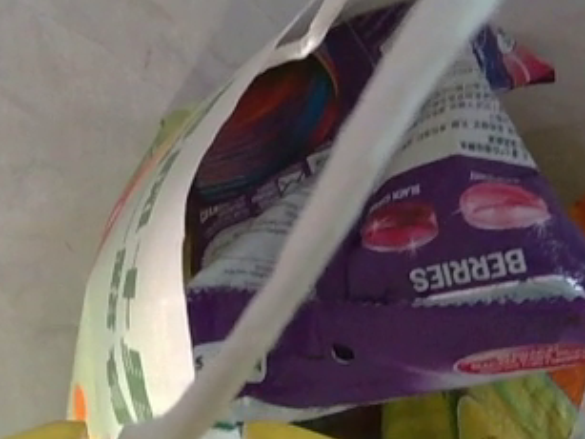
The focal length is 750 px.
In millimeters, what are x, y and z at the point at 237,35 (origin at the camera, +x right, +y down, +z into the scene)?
(-31, -104, 421)

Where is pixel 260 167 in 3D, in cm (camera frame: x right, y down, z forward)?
(-1.0, -1.6, 23.1)

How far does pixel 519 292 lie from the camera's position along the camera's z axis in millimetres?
165

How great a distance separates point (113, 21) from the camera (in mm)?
386

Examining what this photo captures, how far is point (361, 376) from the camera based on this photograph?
0.579 ft

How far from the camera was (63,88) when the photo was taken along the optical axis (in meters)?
0.368

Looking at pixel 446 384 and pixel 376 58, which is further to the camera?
pixel 376 58

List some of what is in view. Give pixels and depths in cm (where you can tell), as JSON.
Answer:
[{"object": "purple berry packet", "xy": [458, 275], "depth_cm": 17.1}, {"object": "cord handle", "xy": [443, 16]}]

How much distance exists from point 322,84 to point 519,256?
0.290 ft

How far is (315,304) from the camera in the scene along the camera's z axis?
180 millimetres

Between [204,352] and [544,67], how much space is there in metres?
0.138

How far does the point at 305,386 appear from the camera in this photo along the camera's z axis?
185 millimetres

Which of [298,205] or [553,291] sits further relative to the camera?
[298,205]

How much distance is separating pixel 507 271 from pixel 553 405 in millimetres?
61

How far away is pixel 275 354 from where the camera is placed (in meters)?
0.189

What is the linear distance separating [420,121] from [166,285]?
0.083 metres

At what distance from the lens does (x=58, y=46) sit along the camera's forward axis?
0.369 m

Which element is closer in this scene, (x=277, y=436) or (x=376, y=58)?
(x=277, y=436)
